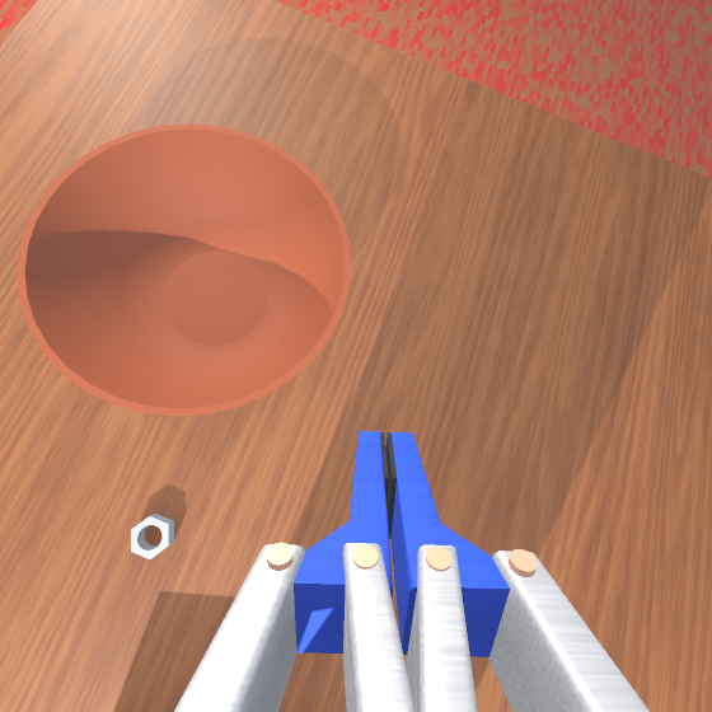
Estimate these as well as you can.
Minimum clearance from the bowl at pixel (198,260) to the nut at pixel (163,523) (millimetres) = 55mm
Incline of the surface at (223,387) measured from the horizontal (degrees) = 55 deg
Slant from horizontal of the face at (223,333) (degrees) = 0 deg
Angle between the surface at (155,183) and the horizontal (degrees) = 59 deg
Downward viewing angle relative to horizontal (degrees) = 74 deg
